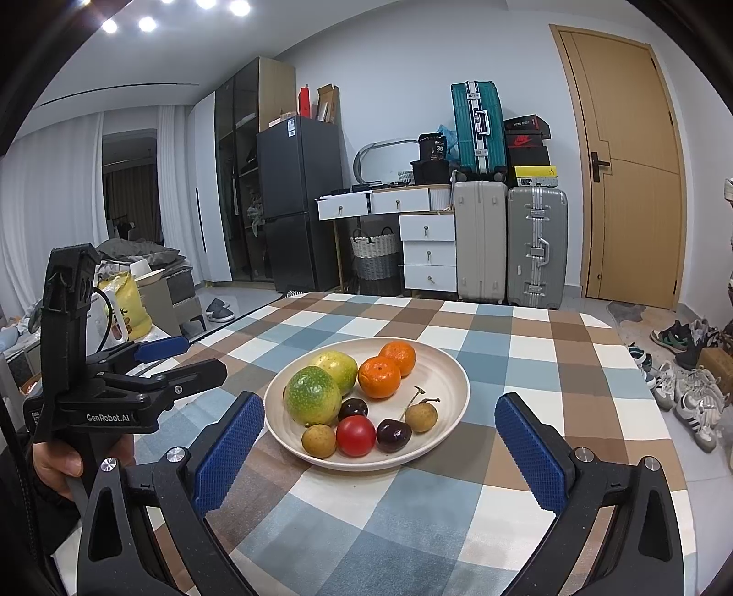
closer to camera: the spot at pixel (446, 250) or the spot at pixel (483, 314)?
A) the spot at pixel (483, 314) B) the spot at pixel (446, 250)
A) the spot at pixel (483, 314)
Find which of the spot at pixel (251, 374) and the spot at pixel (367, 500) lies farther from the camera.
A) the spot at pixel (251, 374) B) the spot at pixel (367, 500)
A) the spot at pixel (251, 374)
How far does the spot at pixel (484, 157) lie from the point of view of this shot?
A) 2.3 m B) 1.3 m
B) 1.3 m
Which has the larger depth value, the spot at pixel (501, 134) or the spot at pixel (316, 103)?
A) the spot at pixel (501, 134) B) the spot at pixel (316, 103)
B) the spot at pixel (316, 103)
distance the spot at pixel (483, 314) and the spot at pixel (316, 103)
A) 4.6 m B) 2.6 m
B) 2.6 m
